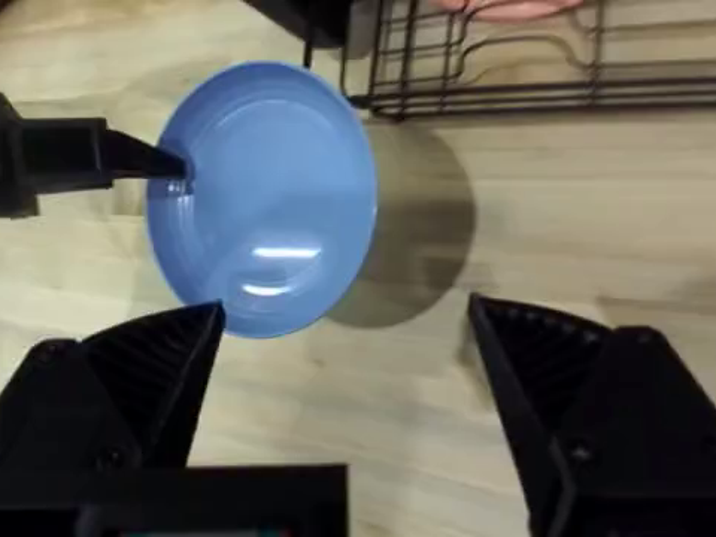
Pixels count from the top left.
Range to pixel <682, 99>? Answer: 38.2 cm
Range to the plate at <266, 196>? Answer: 36.0 cm
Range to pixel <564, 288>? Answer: 40.0 cm
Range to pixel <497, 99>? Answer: 43.1 cm
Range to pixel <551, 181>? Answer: 41.1 cm
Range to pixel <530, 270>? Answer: 41.1 cm
